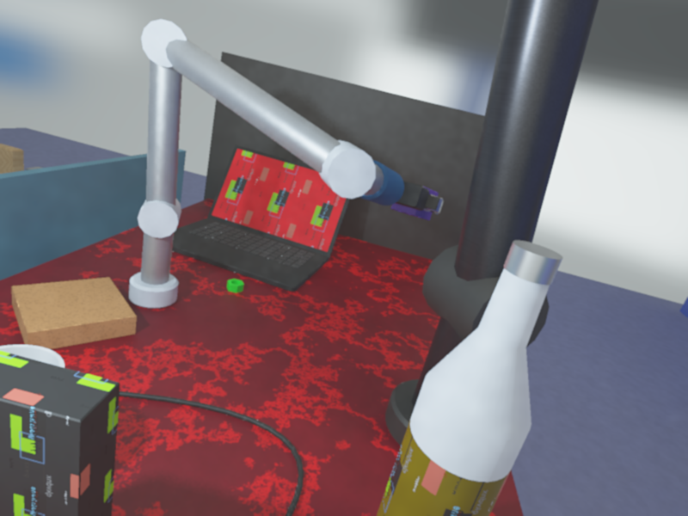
(1) Is it the case that the nut at <235, 285> is closer to the camera than the bottle at <475, 403>? (yes/no)
Solution: no
(2) Distance from camera to the box at <71, 312>: does it exceed 15 inches? (yes/no)
Solution: yes
(3) Length of the straight line joining the laptop at <267, 221> and the nut at <235, 285> (inches)?
Solution: Close to 12.5 inches.
(4) From where the camera is, is pixel <494, 484> the more distant one compared to pixel <199, 222>? (yes/no)
Solution: no
(5) Estimate how far from the lens the laptop at <267, 221> is. Report lengths in inches.
Solution: 41.4 inches, roughly.
(6) What distance separates pixel <199, 222> from the box at <71, 312> (inches)?
Solution: They're about 19.7 inches apart.
(7) How far does pixel <237, 285> sit from the bottle at <475, 403> (inches)?
Solution: approx 22.3 inches
